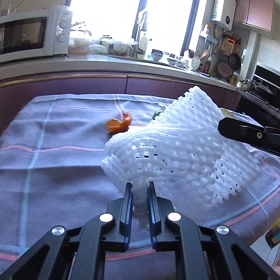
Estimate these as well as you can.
camera depth of the table located at (x=47, y=160):
17 centimeters
the spot at pixel (x=75, y=70) or the spot at pixel (x=115, y=189) nearer camera:
The spot at pixel (x=115, y=189)
more distant of the spot at pixel (x=240, y=49) / the spot at pixel (x=31, y=203):
The spot at pixel (x=240, y=49)
farther of the spot at pixel (x=176, y=139) and the spot at pixel (x=171, y=51):
The spot at pixel (x=171, y=51)
the spot at pixel (x=164, y=206) camera depth:
9 centimeters
the spot at pixel (x=164, y=206) → the table located at (x=47, y=160) length:
16 centimeters
